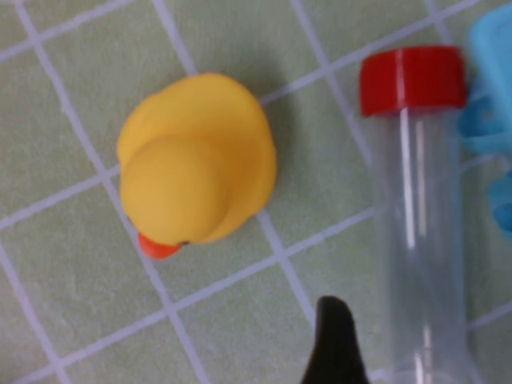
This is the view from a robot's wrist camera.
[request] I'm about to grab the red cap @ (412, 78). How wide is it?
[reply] I'd estimate 0.7 inches.
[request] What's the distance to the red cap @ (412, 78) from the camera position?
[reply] 5.5 inches, roughly.
